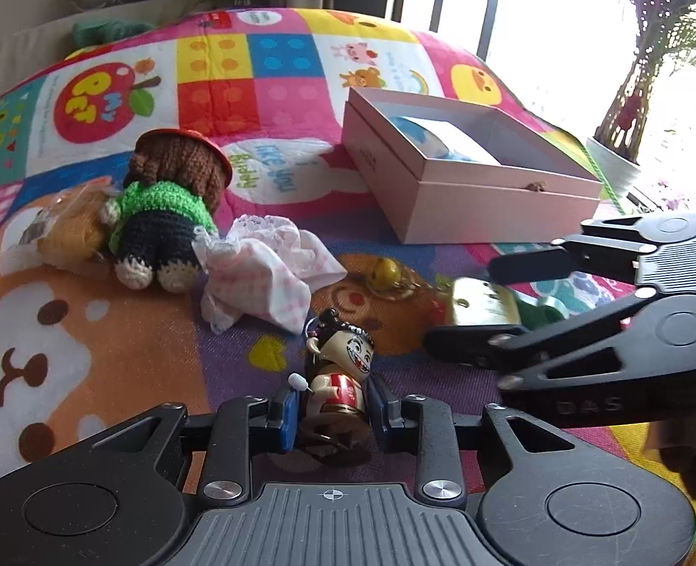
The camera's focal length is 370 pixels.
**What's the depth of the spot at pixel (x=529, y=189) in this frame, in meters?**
0.256 m

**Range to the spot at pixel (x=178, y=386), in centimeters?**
15.9 cm

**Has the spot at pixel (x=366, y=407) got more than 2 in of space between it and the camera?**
Yes

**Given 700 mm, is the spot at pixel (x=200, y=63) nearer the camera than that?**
Yes

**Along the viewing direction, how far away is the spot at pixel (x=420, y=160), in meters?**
0.227 m

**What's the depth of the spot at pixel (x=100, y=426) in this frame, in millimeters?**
133 mm

